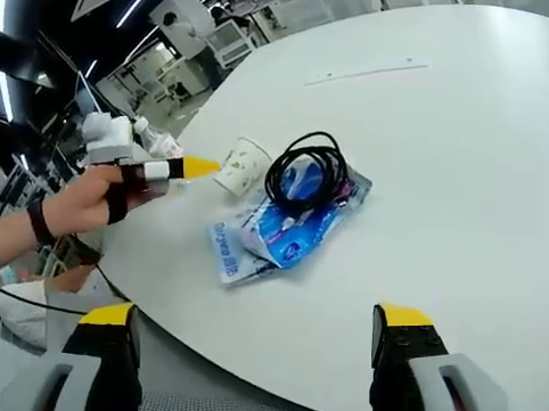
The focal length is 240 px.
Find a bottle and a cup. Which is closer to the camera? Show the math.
Bottle: pixel (158, 141), depth: about 44.2 cm
Cup: pixel (246, 162), depth: about 35.6 cm
Depths: 35.6 < 44.2
Closer: cup
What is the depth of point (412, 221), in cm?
21.1
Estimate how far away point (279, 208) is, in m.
0.303
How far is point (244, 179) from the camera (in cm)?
35.9
